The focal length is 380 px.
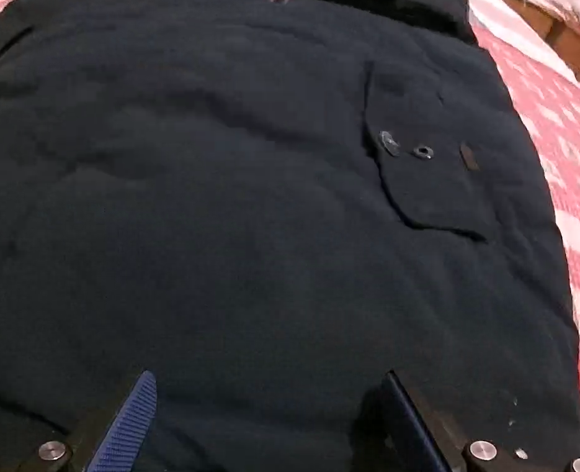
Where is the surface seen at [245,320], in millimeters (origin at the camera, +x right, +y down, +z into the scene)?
(-15, 28, 126)

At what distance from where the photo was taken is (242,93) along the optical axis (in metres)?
0.215

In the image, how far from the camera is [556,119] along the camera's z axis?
0.409m

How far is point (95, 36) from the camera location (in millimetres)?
247

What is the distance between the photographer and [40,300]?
0.385 ft

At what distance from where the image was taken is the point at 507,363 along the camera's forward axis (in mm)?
134

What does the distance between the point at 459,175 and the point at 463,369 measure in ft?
0.422

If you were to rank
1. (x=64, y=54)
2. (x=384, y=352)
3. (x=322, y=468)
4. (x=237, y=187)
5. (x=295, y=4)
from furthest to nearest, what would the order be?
1. (x=295, y=4)
2. (x=64, y=54)
3. (x=237, y=187)
4. (x=384, y=352)
5. (x=322, y=468)

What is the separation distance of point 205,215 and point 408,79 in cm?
22.1

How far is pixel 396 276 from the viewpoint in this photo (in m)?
0.154

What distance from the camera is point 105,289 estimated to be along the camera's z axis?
12.3 centimetres

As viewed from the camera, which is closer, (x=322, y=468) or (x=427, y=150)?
(x=322, y=468)

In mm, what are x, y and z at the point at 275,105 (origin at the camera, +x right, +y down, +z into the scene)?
(-8, -76, 214)

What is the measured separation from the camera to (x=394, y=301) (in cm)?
14.5

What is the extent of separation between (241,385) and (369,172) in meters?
0.132

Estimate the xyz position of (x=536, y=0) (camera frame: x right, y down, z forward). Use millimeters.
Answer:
(1261, -1239, 1370)

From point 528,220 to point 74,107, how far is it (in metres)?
0.276

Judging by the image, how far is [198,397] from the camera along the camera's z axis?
111mm

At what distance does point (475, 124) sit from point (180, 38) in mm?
232

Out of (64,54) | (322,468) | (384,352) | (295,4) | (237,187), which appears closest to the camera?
(322,468)

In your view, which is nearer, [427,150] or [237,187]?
[237,187]

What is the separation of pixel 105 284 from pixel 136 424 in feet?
0.188
